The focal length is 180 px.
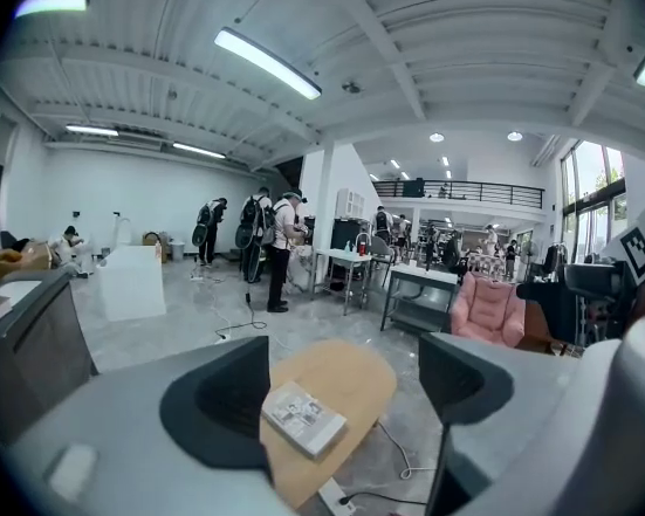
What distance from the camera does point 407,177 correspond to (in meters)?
7.529

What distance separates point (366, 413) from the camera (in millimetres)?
516

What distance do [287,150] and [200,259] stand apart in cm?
301.1

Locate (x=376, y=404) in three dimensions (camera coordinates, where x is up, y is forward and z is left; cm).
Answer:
(-56.9, 55.7, -19.2)

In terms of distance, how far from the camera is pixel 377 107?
184.6cm

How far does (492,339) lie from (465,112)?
8.036 feet

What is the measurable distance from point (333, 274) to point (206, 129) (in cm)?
380.2

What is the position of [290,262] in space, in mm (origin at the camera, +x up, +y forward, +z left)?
(-74, 2740, 488)

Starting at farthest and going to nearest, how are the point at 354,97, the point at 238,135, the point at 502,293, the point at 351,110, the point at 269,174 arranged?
the point at 269,174 > the point at 238,135 > the point at 351,110 > the point at 354,97 > the point at 502,293

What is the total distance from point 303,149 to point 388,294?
3.020 m

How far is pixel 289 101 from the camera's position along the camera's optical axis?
200.7cm

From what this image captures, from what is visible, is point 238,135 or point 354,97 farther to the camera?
point 238,135

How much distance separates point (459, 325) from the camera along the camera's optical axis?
112.5cm

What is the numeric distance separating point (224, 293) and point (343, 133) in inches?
122.11

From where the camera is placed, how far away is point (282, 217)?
1952mm

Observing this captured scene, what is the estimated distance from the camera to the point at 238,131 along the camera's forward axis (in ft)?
9.636

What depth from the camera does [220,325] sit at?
1.697m

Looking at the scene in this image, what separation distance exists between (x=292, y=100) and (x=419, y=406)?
3593 millimetres

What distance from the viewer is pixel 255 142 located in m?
3.405

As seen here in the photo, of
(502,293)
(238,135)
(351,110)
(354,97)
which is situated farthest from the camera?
(238,135)

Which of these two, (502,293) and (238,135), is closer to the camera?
(502,293)

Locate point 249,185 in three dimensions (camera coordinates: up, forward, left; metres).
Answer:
(2.154, 4.980, 2.216)

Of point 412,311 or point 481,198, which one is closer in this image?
point 412,311
